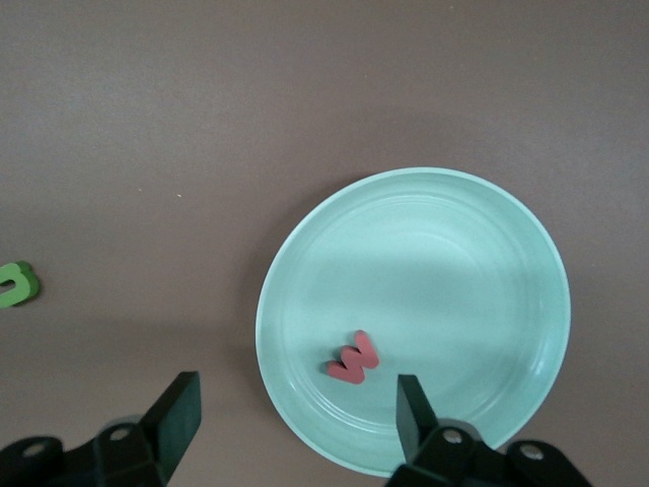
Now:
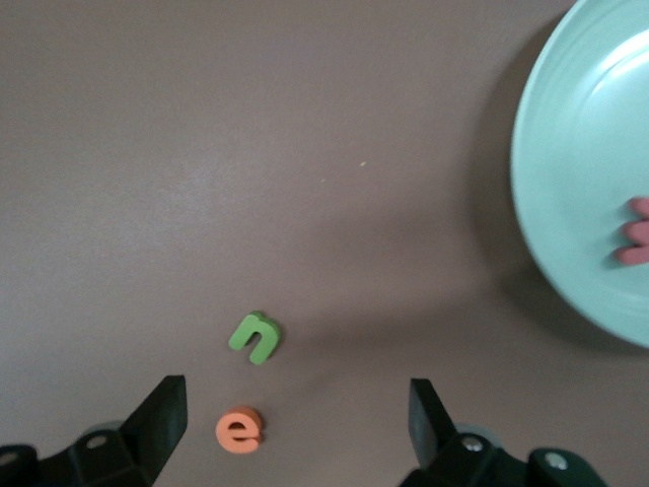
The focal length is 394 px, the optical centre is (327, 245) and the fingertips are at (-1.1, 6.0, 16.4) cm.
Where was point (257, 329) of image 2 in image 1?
[14, 279]
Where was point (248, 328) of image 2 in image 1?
[6, 274]
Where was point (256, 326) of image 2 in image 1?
[14, 275]
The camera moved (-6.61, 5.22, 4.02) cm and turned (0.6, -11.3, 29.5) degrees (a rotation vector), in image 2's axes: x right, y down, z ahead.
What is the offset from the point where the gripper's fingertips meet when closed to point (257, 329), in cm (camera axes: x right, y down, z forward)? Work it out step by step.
In image 1: (14, 279)
Lens distortion: small
Without the rotation = (14, 279) rotated by (-0.6, 11.3, -29.5) degrees = (171, 394)
Shift in x = 171 − 257 = -86 px
Pixels from centre = 171 − 327 = -156 px
Depth = (focal length × move right − pixels from centre × move ahead) ÷ shift = (394 × (-6.61) − (-156) × 4.02) ÷ (-86) = (-2604.34 − (-627.12)) ÷ (-86) = -1977.22 ÷ (-86) = 23.0 cm
Right of the camera = (x − centre x) × depth ÷ focal length = (257 − 327) × 23.0 ÷ 394 = -4.1 cm
Down from the camera = (y − centre y) × depth ÷ focal length = (329 − 245) × 23.0 ÷ 394 = 4.9 cm
Offset = (right, down, depth) − fingertips = (-4.1, 4.9, 23.0) − (-1.1, 6.0, 16.4) = (-3.0, -1.1, 6.6) cm
Is that point where the fingertips would close? no
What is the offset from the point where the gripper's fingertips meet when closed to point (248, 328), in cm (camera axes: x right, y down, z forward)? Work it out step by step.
In image 1: (6, 274)
Lens distortion: small
Without the rotation = (6, 274) rotated by (-0.6, 11.3, -29.5) degrees = (163, 393)
Shift in x = 163 − 248 = -85 px
Pixels from centre = 163 − 327 = -164 px
Depth = (focal length × move right − pixels from centre × move ahead) ÷ shift = (394 × (-6.61) − (-164) × 4.02) ÷ (-85) = (-2604.34 − (-659.28)) ÷ (-85) = -1945.06 ÷ (-85) = 22.9 cm
Right of the camera = (x − centre x) × depth ÷ focal length = (248 − 327) × 22.9 ÷ 394 = -4.6 cm
Down from the camera = (y − centre y) × depth ÷ focal length = (328 − 245) × 22.9 ÷ 394 = 4.8 cm
Offset = (right, down, depth) − fingertips = (-4.6, 4.8, 22.9) − (-1.1, 6.0, 16.4) = (-3.5, -1.2, 6.5) cm
Is that point where the fingertips would close? no
